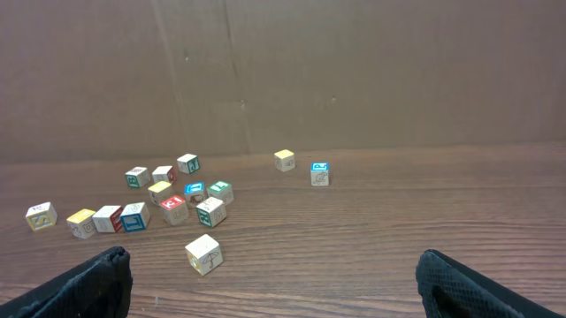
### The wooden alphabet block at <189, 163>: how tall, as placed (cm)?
Its top is 3.2 cm up.

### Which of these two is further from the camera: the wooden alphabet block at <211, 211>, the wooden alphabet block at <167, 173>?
The wooden alphabet block at <167, 173> is further.

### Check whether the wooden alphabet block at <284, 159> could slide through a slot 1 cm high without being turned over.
No.

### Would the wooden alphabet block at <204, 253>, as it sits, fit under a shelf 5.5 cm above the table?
Yes.

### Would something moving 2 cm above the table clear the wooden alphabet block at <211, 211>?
No.

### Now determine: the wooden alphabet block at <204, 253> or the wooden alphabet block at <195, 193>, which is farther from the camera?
The wooden alphabet block at <195, 193> lies farther out.

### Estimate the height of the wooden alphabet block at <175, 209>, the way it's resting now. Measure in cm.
It's 3.2 cm tall.

